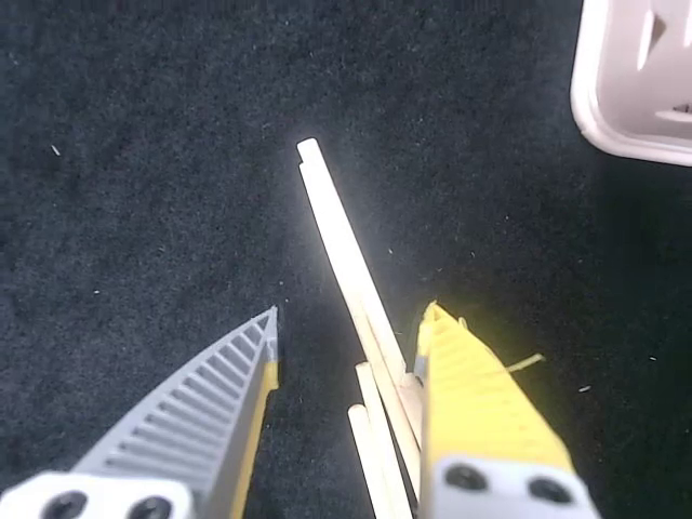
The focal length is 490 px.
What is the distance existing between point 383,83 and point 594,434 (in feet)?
0.435

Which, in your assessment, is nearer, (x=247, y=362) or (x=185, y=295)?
(x=247, y=362)

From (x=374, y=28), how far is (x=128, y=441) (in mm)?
132

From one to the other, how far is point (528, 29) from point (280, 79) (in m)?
0.079

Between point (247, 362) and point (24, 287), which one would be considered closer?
point (247, 362)

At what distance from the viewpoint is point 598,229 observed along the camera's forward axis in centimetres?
15.9

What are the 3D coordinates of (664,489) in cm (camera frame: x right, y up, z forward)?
(11.1, -7.9, 16.3)

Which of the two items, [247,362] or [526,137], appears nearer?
[247,362]

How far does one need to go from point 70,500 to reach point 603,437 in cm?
15.9

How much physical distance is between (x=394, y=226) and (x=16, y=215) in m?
0.117

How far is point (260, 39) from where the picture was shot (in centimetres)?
15.2

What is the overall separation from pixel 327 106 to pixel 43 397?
0.417ft

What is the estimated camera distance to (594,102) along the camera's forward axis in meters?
0.151

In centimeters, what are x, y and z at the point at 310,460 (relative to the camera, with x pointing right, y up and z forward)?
(-0.7, -6.7, 15.9)

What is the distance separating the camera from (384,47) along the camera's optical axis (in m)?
0.154

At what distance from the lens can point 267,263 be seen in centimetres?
15.5

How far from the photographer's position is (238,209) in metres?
0.154

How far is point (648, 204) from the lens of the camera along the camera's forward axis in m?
0.159

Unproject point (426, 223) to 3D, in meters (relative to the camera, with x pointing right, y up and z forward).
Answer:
(0.030, 0.009, 0.157)

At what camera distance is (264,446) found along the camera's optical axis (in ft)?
0.518

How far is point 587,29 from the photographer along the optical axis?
5.91 inches
